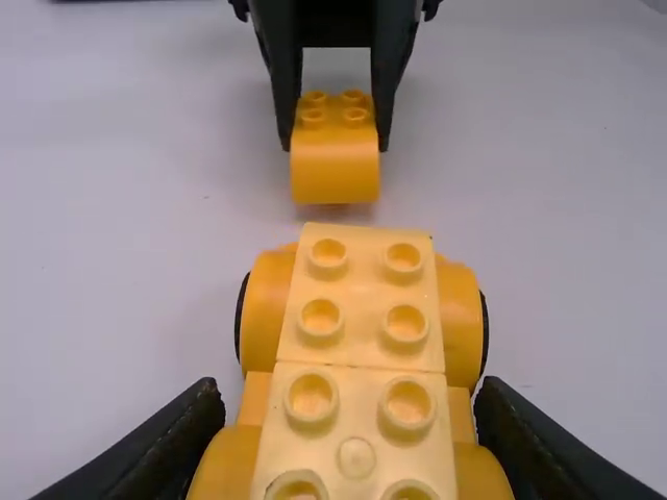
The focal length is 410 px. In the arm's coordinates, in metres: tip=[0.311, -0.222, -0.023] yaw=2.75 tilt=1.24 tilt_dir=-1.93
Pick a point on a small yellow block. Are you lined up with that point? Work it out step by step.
Small yellow block: at (335, 153)
Going straight down, the gripper lands at: (344, 401)
Error right in the image: about -0.001 m
Error up in the image: about 0.085 m
Image right, in the arm's axes = (cos(yaw), sin(yaw)) = (cos(2.75), sin(2.75)) = (-0.924, 0.382)
Image up, in the arm's axes = (-sin(yaw), cos(yaw)) = (-0.382, -0.924)
Move = error right * image right + error up * image up = -0.001 * (-0.924, 0.382) + 0.085 * (-0.382, -0.924) = (-0.032, -0.079) m
Target = tip + move = (0.311, -0.222) + (-0.032, -0.079) = (0.279, -0.301) m
Length of the move = sqrt((-0.032)^2 + (-0.079)^2) = 0.085 m
Lined up (within 0.02 m)? 0.085 >= 0.02, so no
